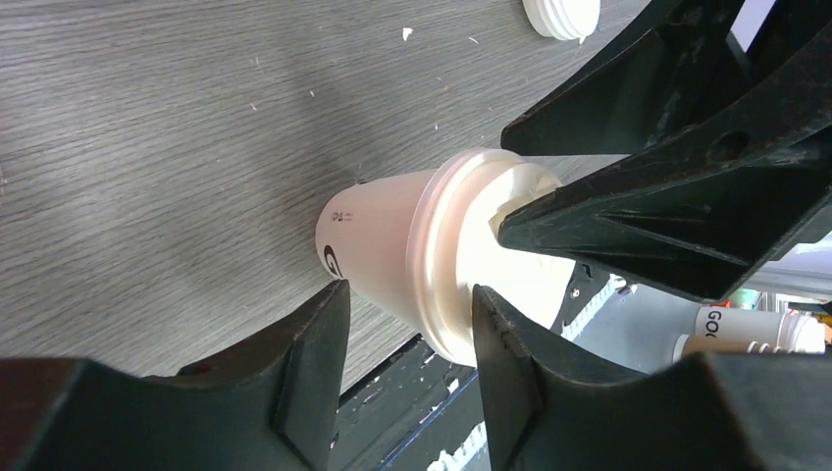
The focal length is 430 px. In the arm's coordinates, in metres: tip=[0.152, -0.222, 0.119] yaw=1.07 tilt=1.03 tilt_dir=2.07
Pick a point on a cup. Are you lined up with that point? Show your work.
Cup: pixel (405, 239)
Going straight down, the gripper lands at: (408, 288)
Error right in the image ≈ 0.007 m
Error up in the image ≈ 0.016 m
Image right, in the arm's axes = (cos(yaw), sin(yaw)) = (cos(1.07), sin(1.07)) = (0.480, 0.877)
Image up, in the arm's axes = (-sin(yaw), cos(yaw)) = (-0.877, 0.480)
Move = error right × image right + error up × image up = 0.007 × (0.480, 0.877) + 0.016 × (-0.877, 0.480) = (-0.011, 0.014) m
Goal = tip + move = (0.152, -0.222) + (-0.011, 0.014) = (0.141, -0.208) m
Length of the move = √((-0.011)² + 0.014²) = 0.018 m
Lined up (within 0.02 m)? 0.018 < 0.02, so yes
